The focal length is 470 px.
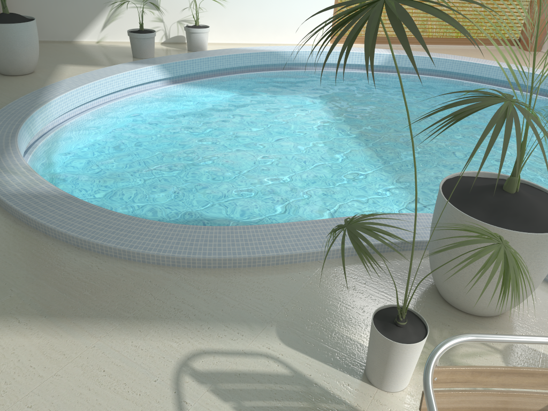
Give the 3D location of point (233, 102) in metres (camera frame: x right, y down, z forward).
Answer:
(-0.54, -1.39, 6.39)

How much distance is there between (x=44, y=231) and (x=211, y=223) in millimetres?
1214

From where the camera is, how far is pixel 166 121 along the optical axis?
18.5 feet

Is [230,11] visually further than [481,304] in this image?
Yes

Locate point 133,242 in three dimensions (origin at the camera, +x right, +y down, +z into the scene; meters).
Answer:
(-0.86, 0.23, 2.91)

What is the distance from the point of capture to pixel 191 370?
7.23ft

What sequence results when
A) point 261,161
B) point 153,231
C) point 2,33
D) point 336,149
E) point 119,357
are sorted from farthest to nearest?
1. point 2,33
2. point 336,149
3. point 261,161
4. point 153,231
5. point 119,357

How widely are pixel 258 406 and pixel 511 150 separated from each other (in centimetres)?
468

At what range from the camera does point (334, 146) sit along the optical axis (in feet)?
17.3

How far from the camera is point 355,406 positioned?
6.84ft

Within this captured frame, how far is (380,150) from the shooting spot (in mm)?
5265

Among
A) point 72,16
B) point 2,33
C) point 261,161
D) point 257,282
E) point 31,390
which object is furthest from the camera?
point 72,16

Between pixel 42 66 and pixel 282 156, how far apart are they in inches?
150

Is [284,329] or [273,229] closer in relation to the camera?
[284,329]

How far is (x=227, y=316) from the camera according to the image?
2525 millimetres

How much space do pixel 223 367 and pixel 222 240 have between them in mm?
941

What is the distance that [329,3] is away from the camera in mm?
8333

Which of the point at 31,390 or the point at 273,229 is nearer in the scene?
the point at 31,390

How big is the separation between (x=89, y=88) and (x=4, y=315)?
3859mm

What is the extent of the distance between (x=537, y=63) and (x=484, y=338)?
335 inches

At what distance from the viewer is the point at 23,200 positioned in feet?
10.7

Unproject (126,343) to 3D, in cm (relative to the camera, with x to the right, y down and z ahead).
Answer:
(-72, 67, 232)

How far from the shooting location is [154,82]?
6.74m
